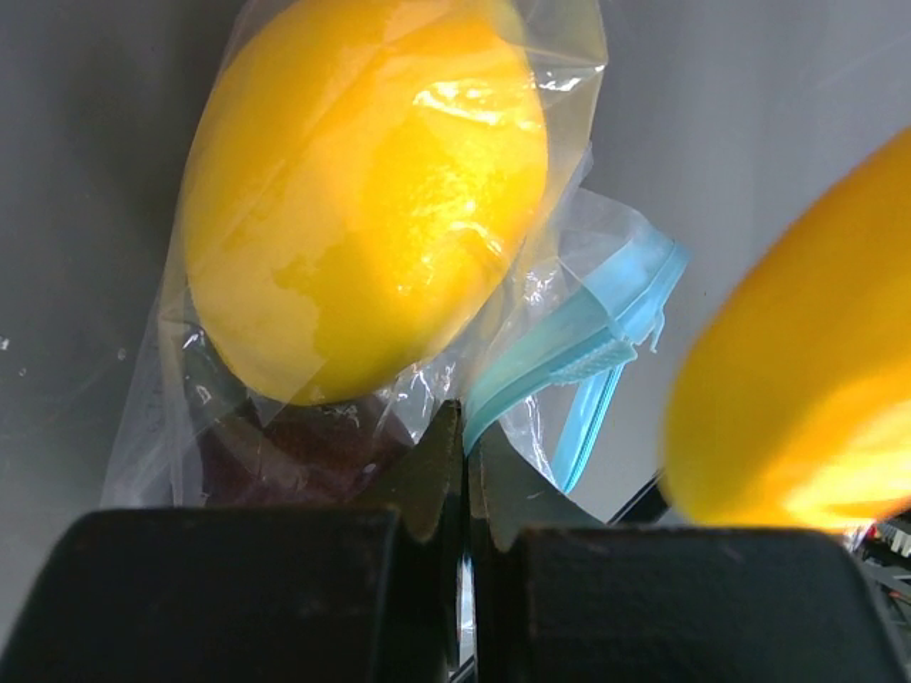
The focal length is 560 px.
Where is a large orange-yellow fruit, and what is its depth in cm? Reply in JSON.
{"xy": [365, 178], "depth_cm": 10.1}
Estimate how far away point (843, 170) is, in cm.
37.3
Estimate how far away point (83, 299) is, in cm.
11.8
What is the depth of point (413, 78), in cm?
9.9
